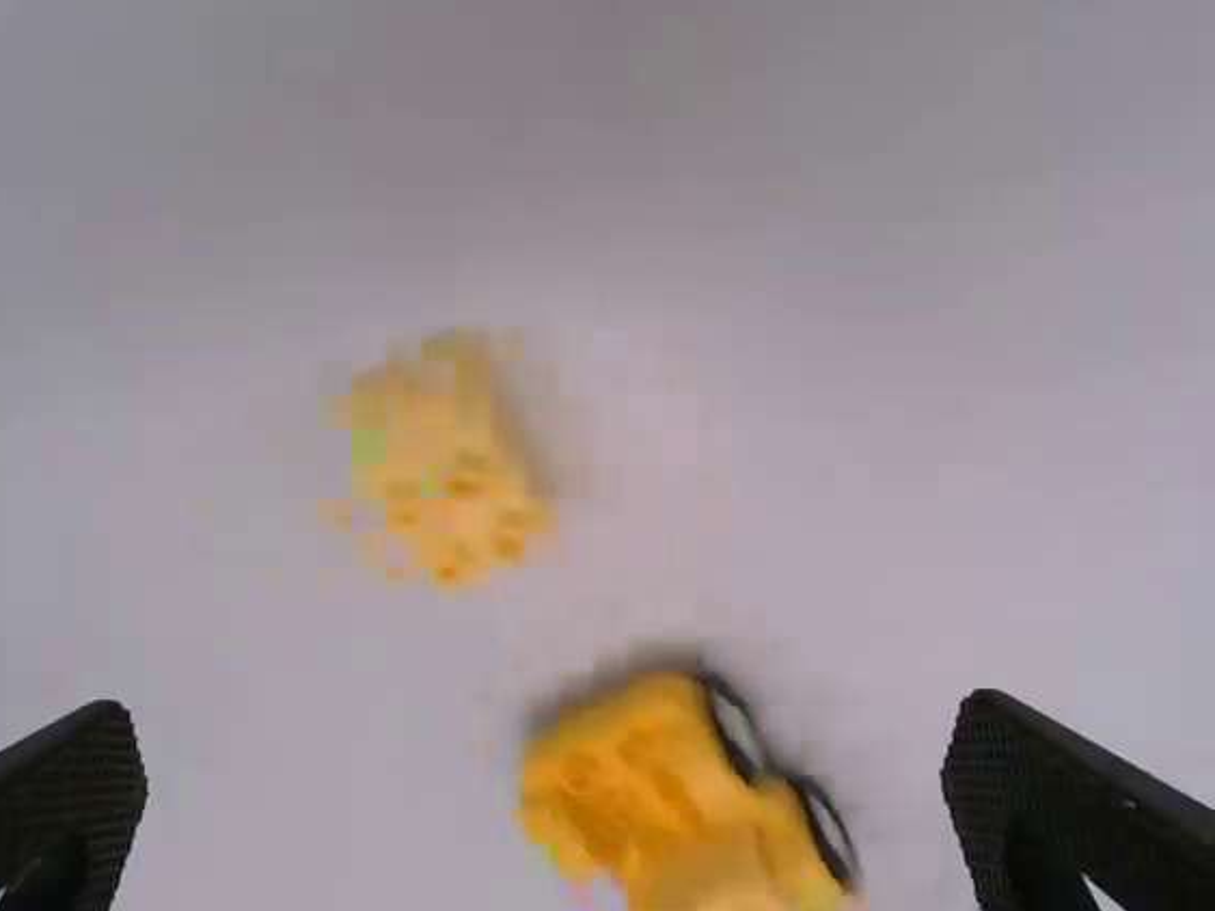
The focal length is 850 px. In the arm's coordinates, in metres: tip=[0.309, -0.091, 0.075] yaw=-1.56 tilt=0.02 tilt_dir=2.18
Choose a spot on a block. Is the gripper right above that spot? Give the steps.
Block: pixel (449, 463)
Spot straight below the gripper: (552, 377)
Error right in the image ≈ -0.022 m
Error up in the image ≈ -0.013 m
Image right, in the arm's axes = (cos(yaw), sin(yaw)) = (cos(-1.56), sin(-1.56)) = (0.011, -1.000)
Image up, in the arm's axes = (-sin(yaw), cos(yaw)) = (1.000, 0.011)
Move = error right × image right + error up × image up = -0.022 × (0.011, -1.000) + (-0.013) × (1.000, 0.011) = (-0.013, 0.022) m
Goal = tip + move = (0.309, -0.091) + (-0.013, 0.022) = (0.296, -0.069) m
Distance to move = √((-0.013)² + 0.022²) = 0.026 m
Lined up (within 0.02 m)? 0.026 ≥ 0.02, so no
